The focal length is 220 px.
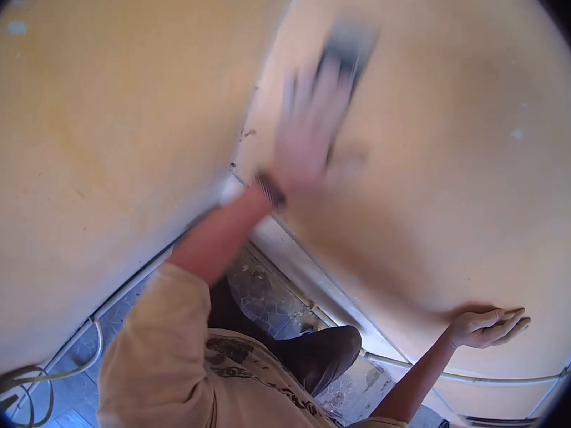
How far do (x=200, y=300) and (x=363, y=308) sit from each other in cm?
42.8

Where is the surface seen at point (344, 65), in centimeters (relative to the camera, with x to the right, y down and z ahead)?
(5.5, -13.2, 15.8)

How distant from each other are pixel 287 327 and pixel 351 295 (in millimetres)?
331

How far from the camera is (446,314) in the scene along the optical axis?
0.263 metres

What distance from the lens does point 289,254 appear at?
23.01 inches

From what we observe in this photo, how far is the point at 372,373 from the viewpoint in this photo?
0.763 m

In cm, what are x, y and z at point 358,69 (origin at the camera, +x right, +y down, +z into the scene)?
(6.7, -12.8, 15.7)

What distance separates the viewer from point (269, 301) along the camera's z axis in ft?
2.358

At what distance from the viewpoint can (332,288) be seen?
1.792 feet

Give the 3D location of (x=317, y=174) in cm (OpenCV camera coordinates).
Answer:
(3.7, -4.6, 24.9)

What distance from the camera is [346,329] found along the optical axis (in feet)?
1.891

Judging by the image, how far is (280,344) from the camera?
0.471 m

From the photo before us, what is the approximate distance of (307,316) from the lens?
74.4 centimetres

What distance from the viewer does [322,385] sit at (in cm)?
42.9

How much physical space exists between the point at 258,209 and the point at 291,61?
188 mm
